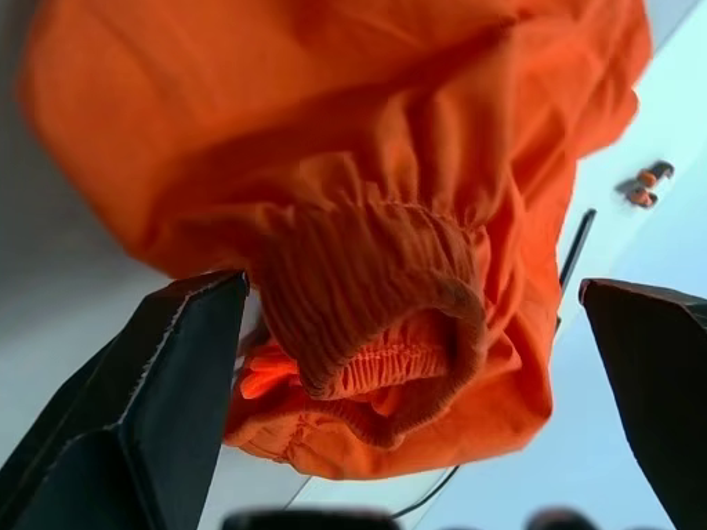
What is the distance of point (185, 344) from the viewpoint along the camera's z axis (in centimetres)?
7.4

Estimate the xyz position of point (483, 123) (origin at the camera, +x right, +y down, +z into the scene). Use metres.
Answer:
(0.031, -0.033, 0.126)

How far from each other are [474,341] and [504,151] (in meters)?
0.047

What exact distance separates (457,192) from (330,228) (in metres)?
0.038

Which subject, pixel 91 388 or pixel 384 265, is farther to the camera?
pixel 384 265

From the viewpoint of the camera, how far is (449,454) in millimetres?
252

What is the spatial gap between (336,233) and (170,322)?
0.133 feet

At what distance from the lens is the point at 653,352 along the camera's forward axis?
80 millimetres

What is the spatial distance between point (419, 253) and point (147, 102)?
0.058m

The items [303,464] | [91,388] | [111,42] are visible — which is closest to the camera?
[91,388]

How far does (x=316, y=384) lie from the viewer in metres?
0.110

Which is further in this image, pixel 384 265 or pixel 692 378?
pixel 384 265

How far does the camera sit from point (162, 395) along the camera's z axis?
0.067 m

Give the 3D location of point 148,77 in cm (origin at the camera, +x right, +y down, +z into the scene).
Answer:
(-3.7, -3.4, 9.9)

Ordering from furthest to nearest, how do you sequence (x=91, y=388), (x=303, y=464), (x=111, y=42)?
(x=303, y=464)
(x=111, y=42)
(x=91, y=388)

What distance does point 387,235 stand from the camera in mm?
105

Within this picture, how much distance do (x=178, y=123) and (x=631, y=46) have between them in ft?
0.773

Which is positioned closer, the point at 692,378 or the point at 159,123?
the point at 692,378

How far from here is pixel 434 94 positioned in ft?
0.393

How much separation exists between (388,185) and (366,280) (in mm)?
22

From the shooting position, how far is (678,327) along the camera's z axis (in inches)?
2.92

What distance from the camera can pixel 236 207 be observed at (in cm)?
10.7

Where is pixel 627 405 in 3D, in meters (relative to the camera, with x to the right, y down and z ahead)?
(0.046, 0.023, 0.089)
